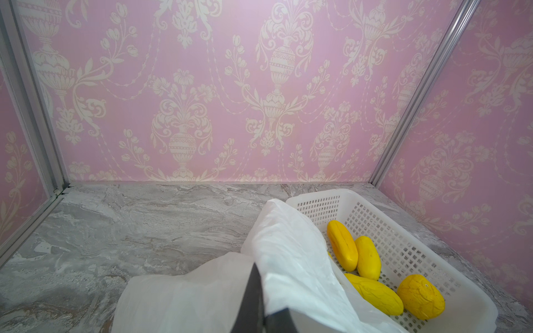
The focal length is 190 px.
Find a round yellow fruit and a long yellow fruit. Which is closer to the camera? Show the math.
Round yellow fruit: at (422, 300), depth: about 36.3 cm
Long yellow fruit: at (343, 244), depth: about 46.0 cm
Depths: 36.3 < 46.0
Closer to the camera: round yellow fruit
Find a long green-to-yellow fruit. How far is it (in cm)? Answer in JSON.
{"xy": [374, 292], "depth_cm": 37.3}
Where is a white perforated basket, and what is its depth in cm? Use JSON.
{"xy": [469, 315], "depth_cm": 33.5}
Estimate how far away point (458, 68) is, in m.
0.66
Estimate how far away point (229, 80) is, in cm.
55.0
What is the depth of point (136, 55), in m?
0.47
